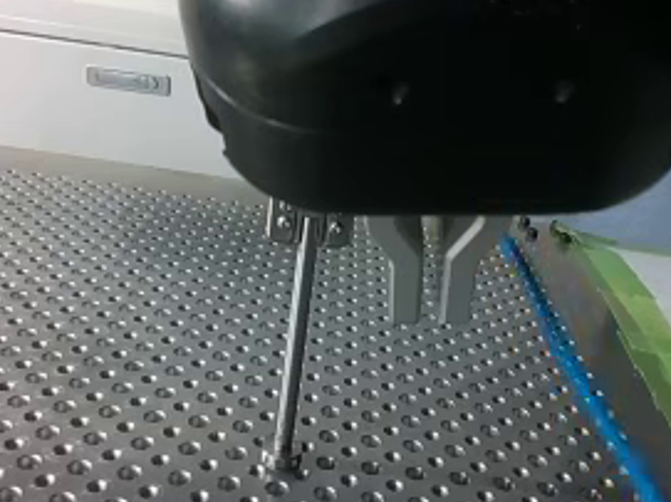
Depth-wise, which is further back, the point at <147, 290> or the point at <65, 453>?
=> The point at <147, 290>
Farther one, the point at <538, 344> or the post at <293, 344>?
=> The point at <538, 344>
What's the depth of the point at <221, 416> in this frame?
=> 35.1 cm
